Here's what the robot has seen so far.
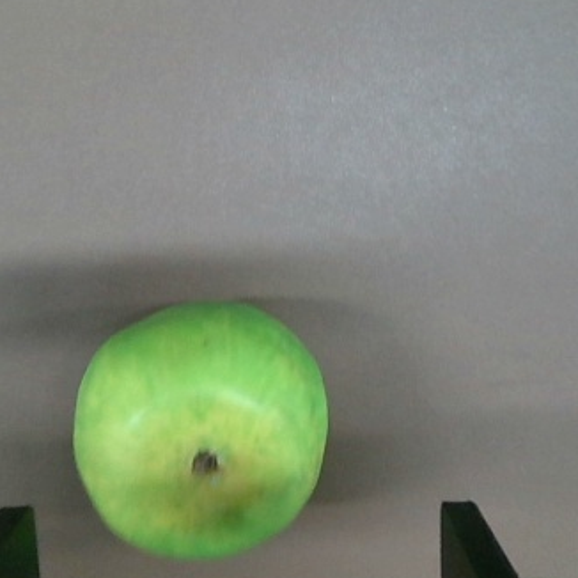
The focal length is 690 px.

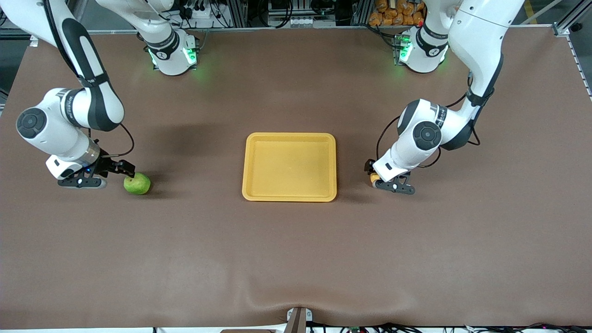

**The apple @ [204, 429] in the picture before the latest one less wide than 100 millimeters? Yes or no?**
Yes

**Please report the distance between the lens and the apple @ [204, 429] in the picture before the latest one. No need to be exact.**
188 millimeters

